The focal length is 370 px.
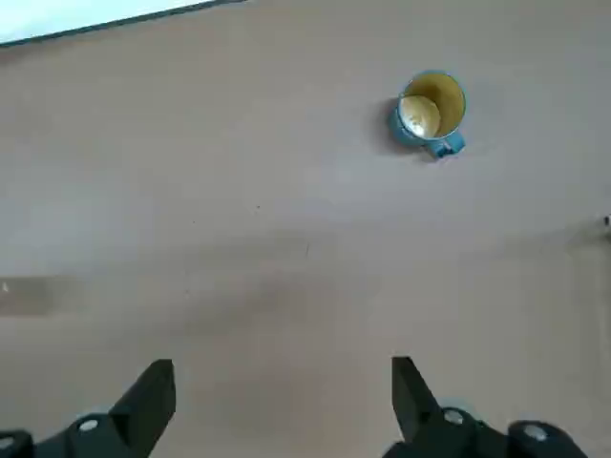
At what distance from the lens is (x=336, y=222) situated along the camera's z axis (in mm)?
549

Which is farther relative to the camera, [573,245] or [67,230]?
[67,230]

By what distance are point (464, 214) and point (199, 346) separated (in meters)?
0.451

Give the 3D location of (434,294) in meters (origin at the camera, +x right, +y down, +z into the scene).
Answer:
(0.190, 0.095, 0.547)

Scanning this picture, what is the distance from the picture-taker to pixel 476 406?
21.85 inches

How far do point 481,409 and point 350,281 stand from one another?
278 millimetres

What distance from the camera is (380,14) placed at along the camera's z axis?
520 mm

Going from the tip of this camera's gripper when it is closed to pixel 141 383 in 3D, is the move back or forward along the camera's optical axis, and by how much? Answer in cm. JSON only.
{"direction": "back", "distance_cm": 3.4}

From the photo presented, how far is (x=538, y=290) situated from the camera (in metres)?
0.535

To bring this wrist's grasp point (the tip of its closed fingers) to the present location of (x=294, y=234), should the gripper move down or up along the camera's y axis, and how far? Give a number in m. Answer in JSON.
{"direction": "up", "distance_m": 0.049}

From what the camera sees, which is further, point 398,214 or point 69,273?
point 69,273

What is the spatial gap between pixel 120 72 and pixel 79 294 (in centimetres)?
35.2

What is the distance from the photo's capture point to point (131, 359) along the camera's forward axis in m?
0.588

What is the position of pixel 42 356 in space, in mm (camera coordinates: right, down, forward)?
(-431, 205, 597)

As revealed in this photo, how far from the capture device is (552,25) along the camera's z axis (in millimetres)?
506

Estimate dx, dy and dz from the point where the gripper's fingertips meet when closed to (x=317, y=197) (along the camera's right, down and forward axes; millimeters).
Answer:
(24, -103, 392)

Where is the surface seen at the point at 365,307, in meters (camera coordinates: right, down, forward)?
(0.088, 0.116, 0.556)

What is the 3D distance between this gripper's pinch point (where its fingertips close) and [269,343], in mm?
435

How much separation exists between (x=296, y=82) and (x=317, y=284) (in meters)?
0.299

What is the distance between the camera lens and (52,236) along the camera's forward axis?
1.900ft

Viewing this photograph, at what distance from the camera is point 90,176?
0.567 metres

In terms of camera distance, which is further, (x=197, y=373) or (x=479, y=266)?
(x=197, y=373)

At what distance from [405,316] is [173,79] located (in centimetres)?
49.4

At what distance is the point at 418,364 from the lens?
557 millimetres

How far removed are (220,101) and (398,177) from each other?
11.24 inches
